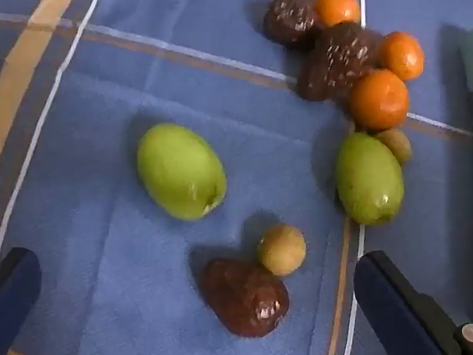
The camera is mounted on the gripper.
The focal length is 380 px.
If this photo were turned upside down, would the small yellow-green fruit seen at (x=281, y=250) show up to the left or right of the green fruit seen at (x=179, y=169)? left
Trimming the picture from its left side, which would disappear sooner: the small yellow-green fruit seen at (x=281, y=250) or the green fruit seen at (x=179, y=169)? the green fruit
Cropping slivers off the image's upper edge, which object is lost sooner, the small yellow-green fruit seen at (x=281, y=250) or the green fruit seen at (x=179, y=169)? the green fruit
